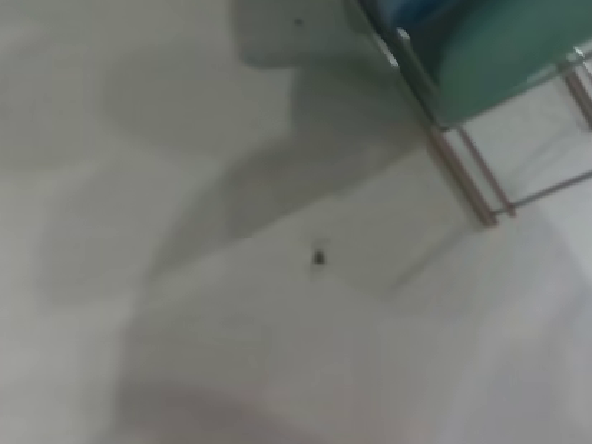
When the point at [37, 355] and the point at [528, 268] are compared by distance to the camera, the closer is the point at [37, 355].
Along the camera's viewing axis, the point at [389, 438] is 27.5 cm out.
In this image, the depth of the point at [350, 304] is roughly 27.8 cm.
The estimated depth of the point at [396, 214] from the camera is 29.6 cm.
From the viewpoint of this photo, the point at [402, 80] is 30.7 cm away.
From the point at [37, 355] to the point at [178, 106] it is 8.2 cm.
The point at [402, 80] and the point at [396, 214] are 4.8 cm apart.
